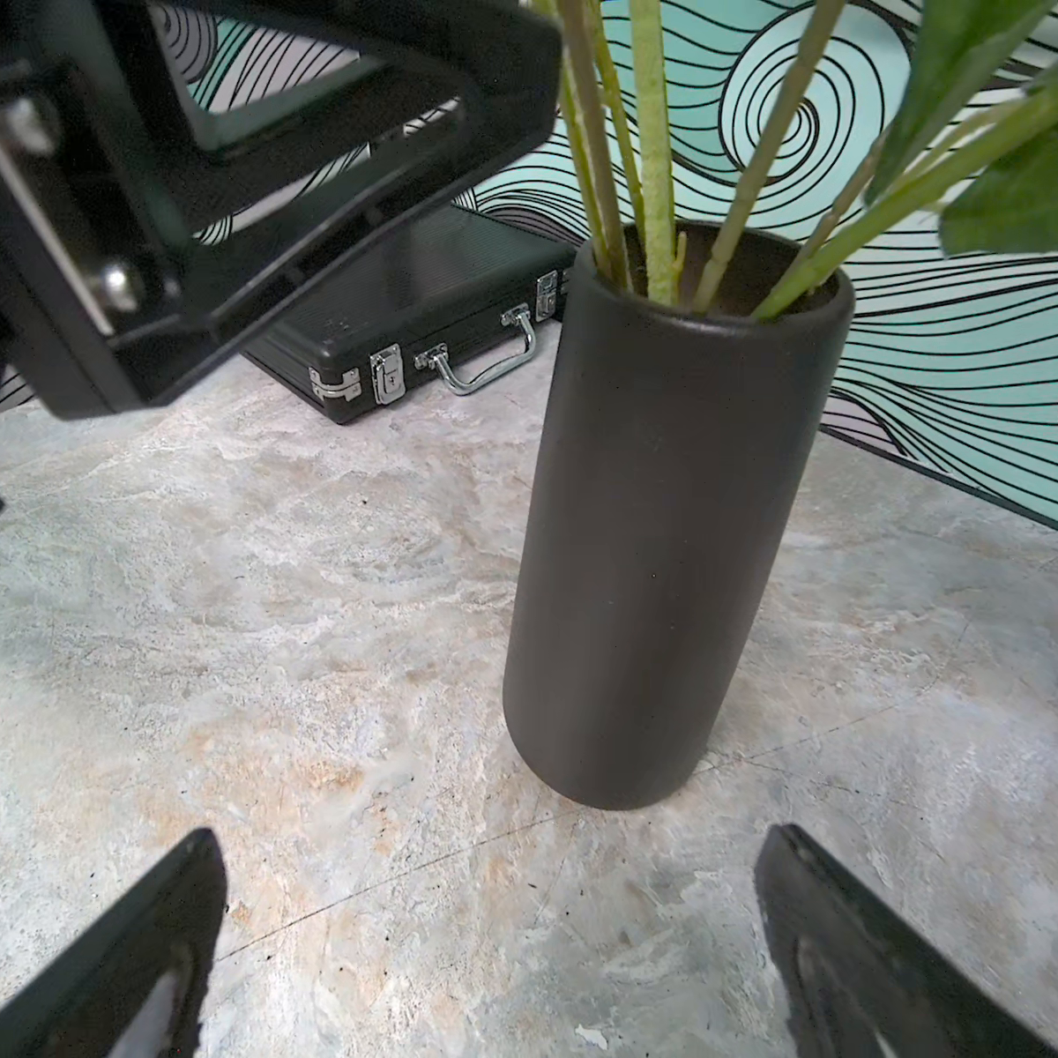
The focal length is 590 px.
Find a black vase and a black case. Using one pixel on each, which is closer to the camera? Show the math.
Black vase: at (685, 406), depth: about 15.3 cm
Black case: at (438, 288), depth: about 52.9 cm
Compare the depths: 15.3 < 52.9
Closer to the camera: black vase
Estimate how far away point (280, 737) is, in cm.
29.6
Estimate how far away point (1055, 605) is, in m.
0.37
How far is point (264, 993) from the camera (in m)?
0.22
